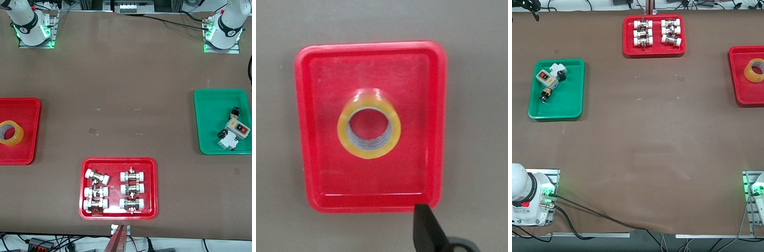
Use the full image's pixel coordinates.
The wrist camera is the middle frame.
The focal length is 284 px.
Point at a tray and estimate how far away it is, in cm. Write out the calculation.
Position in the image: (320, 76)
Edge pixels: (369, 44), (376, 212)
Span in the image = sqrt((376 - 369)^2 + (212 - 44)^2) = 168 px
Physical span: about 32.9 cm
Depth = focal length * physical span / span in the image = 284 * 32.9 / 168 = 55.6 cm
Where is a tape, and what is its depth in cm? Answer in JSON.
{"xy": [369, 123], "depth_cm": 54.8}
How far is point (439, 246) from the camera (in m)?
0.113
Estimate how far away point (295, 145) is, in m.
0.569
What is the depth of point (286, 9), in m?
0.500
